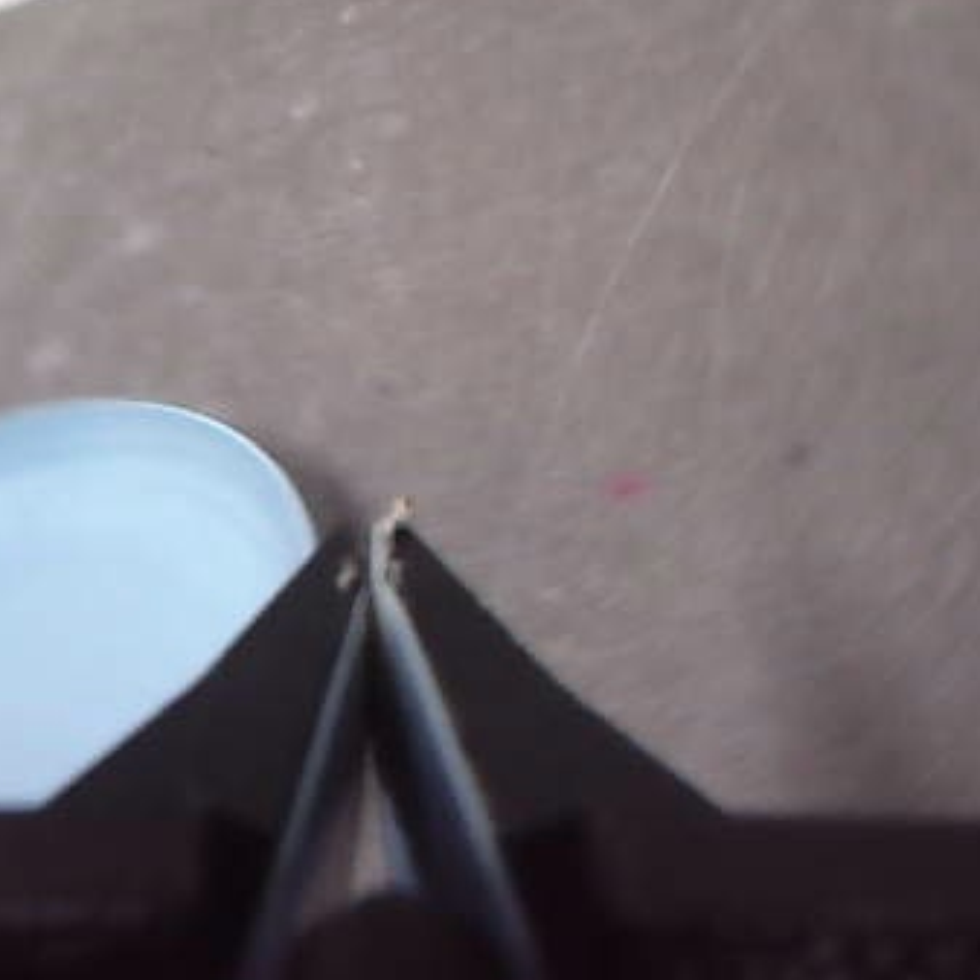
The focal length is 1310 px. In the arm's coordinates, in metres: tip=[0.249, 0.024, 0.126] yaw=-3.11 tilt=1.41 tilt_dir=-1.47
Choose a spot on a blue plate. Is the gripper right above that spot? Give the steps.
Blue plate: at (10, 591)
Spot straight below the gripper: below the image
Gap right in the image ≈ -0.140 m
Gap up in the image ≈ 0.153 m
Image right, in the arm's axes = (cos(yaw), sin(yaw)) = (cos(-3.11), sin(-3.11)) = (-1.000, -0.032)
Image up, in the arm's axes = (-sin(yaw), cos(yaw)) = (0.032, -1.000)
Move = gap right * image right + gap up * image up = -0.140 * (-1.000, -0.032) + 0.153 * (0.032, -1.000) = (0.145, -0.149) m
New position = tip + move = (0.249, 0.024) + (0.145, -0.149) = (0.394, -0.125) m
Distance to move = sqrt(0.145^2 + (-0.149)^2) = 0.208 m
Lined up (within 0.02 m)? 0.208 >= 0.02, so no
